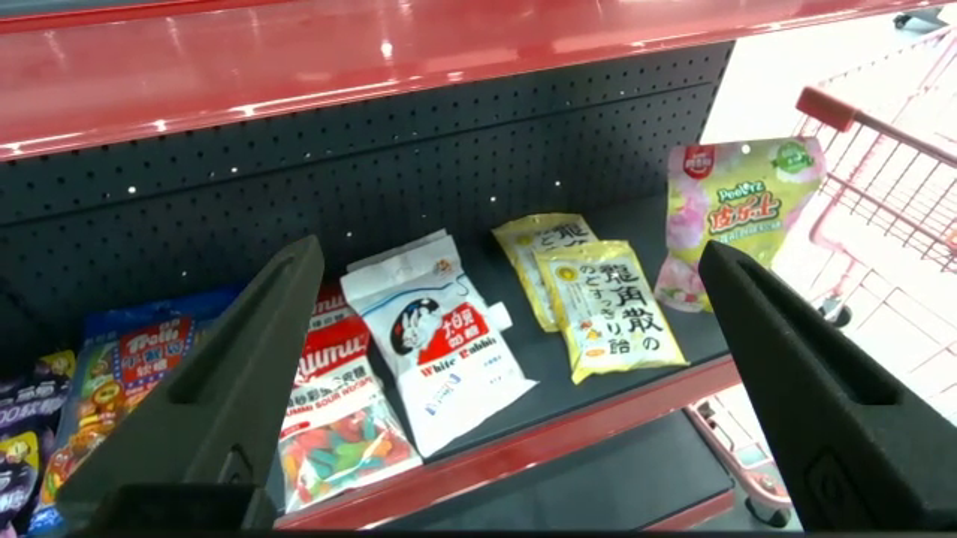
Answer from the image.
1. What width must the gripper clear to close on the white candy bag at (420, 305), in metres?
About 0.118 metres.
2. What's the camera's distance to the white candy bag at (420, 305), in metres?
I'd say 0.541 metres.
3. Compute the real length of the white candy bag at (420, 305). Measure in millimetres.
My estimate is 212 millimetres.
